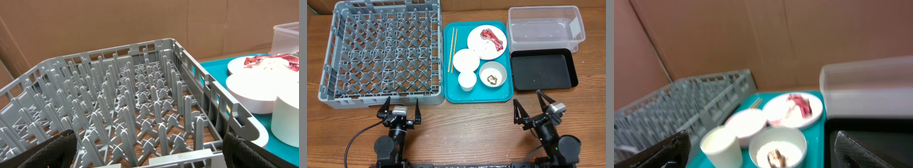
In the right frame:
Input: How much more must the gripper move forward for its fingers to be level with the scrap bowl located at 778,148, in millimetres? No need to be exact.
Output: 187 mm
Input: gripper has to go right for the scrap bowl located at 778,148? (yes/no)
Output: Yes
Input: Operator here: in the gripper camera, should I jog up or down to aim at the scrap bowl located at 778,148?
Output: Down
